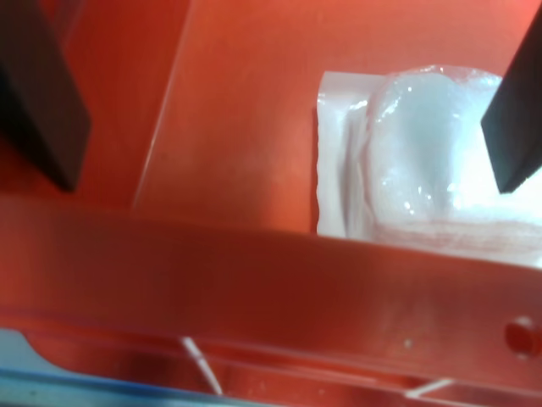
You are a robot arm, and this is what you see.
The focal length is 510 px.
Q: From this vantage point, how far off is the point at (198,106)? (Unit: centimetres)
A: It's about 16.8cm away.
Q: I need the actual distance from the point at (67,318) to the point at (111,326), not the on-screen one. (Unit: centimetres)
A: Looks like 0.5cm.
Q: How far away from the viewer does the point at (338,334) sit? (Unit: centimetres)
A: Around 6.2cm.
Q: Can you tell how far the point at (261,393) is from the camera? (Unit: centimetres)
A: Maybe 12.3cm.
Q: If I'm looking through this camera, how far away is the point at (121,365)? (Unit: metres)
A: The point at (121,365) sits about 0.127m away.
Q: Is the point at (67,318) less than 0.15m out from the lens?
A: Yes.
